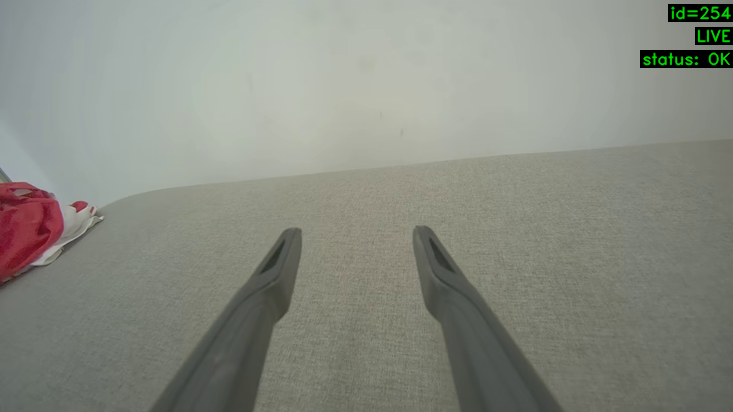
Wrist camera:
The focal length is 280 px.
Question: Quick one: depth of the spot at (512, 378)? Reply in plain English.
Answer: The spot at (512, 378) has a depth from the camera of 2.3 inches.

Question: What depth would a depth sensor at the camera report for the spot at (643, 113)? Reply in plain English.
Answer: From the viewpoint of this photo, the spot at (643, 113) is 16.0 inches away.

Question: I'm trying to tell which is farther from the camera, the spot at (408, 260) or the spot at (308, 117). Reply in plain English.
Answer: Of the spot at (408, 260) and the spot at (308, 117), the one with the larger depth is the spot at (308, 117).

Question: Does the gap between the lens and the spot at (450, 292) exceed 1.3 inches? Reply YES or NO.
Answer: YES

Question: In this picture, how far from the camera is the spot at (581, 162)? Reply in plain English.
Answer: From the lens, the spot at (581, 162) is about 11.2 inches away.

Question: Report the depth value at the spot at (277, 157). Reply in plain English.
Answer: The photo places the spot at (277, 157) at a depth of 23.5 inches.

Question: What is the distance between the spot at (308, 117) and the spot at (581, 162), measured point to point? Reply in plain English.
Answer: The spot at (308, 117) and the spot at (581, 162) are 17.4 inches apart.

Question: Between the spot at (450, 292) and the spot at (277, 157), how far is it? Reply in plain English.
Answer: The direct distance between the spot at (277, 157) and the spot at (450, 292) works out to 23.0 inches.

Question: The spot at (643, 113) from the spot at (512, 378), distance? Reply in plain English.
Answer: The distance of the spot at (643, 113) from the spot at (512, 378) is about 22.0 inches.

